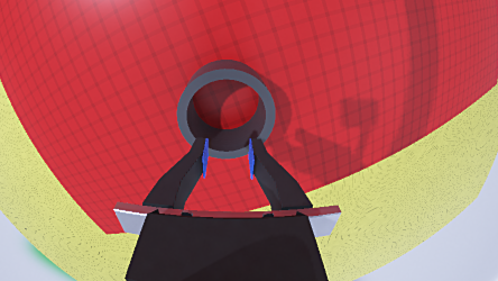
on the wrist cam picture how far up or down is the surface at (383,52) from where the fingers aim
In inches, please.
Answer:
Up 2.6 inches.
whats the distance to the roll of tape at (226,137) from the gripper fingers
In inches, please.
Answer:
About 3.7 inches.
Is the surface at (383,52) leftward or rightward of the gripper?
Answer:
Right.
